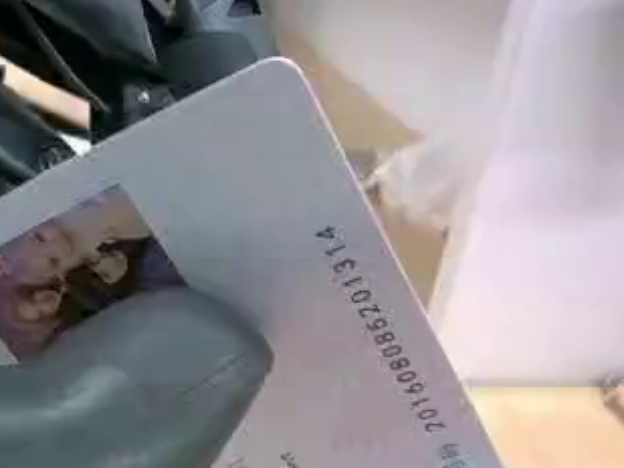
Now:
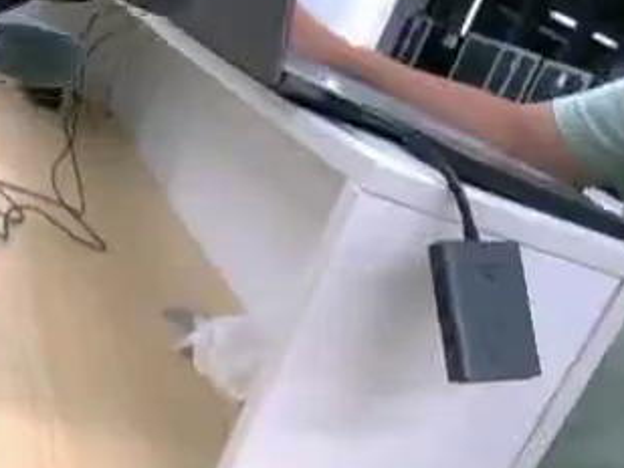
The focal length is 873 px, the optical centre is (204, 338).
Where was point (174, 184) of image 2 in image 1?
[324, 35]
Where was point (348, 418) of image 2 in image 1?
[586, 197]
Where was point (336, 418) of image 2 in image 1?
[571, 199]
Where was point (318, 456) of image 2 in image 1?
[555, 249]
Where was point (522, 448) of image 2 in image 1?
out of view
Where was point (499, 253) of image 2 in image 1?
out of view
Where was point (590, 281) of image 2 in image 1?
out of view
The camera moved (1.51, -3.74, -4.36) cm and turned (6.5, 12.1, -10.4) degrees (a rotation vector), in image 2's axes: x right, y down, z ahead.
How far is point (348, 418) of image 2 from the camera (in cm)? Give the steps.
Same point in image 1: (586, 197)
Lens distortion: small
Without the rotation = (586, 197) rotated by (-6.5, -12.1, 10.4) degrees = (390, 353)
Parallax in y = 353 - 418 = -65 px
Pixels from centre = 353 - 338 = 15 px
Depth = (focal length * move down - pixels from centre * move ahead) / parallax = (873 * (-3.74) - 15 * (-4.36)) / (-65) = (-3265.02 - (-65.4)) / (-65) = -3199.62 / (-65) = 49.2 cm
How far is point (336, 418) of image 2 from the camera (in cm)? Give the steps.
Same point in image 1: (571, 199)
Lens distortion: small
Without the rotation = (571, 199) rotated by (-6.5, -12.1, 10.4) degrees = (377, 352)
Parallax in y = 352 - 418 = -66 px
Pixels from centre = 352 - 338 = 14 px
Depth = (focal length * move down - pixels from centre * move ahead) / parallax = (873 * (-3.74) - 14 * (-4.36)) / (-66) = (-3265.02 - (-61.04)) / (-66) = -3203.98 / (-66) = 48.5 cm
